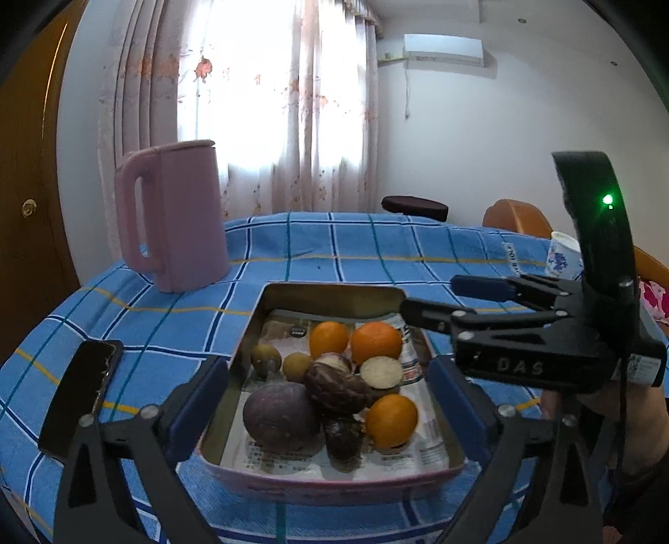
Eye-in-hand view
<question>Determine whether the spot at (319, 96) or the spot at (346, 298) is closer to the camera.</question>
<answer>It's the spot at (346, 298).</answer>
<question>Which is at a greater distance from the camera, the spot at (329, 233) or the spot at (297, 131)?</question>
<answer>Probably the spot at (297, 131).</answer>
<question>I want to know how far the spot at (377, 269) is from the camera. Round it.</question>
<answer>Roughly 0.40 meters.</answer>
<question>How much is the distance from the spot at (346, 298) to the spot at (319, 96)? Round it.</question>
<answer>Around 1.62 meters.</answer>
